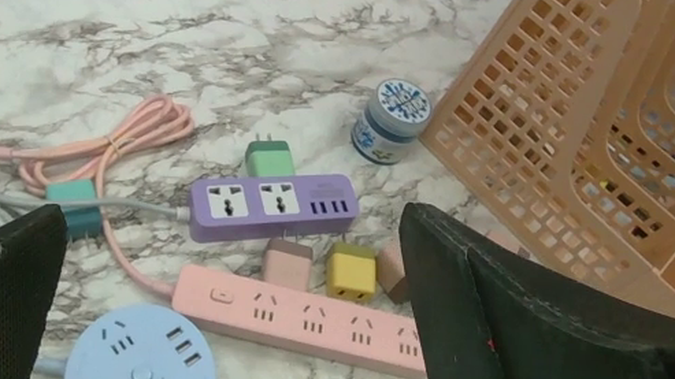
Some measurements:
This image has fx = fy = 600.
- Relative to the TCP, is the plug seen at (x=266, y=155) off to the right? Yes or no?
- yes
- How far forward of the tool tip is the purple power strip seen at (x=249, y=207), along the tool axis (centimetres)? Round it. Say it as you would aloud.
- twenty-two centimetres
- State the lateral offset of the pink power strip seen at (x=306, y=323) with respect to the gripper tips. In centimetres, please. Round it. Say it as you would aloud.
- right by four centimetres
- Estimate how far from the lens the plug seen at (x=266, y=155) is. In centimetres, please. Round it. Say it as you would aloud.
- fifty-eight centimetres
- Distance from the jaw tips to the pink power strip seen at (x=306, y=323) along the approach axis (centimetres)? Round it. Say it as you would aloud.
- twelve centimetres
